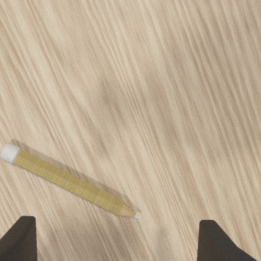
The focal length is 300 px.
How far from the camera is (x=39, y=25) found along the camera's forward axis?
173 millimetres

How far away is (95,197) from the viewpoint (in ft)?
0.609

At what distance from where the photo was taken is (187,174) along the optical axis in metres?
0.194

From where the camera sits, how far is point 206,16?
17.4 centimetres

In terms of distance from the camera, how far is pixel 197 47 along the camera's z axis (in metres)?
0.177

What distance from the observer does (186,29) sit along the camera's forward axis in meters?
0.175

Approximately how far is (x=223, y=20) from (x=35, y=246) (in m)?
0.151

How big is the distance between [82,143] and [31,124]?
0.034m

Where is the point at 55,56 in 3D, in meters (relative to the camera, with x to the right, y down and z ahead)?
(-0.044, -0.044, 0.177)

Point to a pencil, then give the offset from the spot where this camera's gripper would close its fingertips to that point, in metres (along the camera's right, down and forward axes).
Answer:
(66, 180), offset (-0.034, -0.013, 0.066)

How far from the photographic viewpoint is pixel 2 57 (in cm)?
17.6

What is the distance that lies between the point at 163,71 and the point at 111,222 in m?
0.103

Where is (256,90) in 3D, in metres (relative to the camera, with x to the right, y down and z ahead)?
(0.073, -0.024, 0.183)

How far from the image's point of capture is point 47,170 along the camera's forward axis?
182mm

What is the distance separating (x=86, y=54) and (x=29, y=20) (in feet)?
0.127
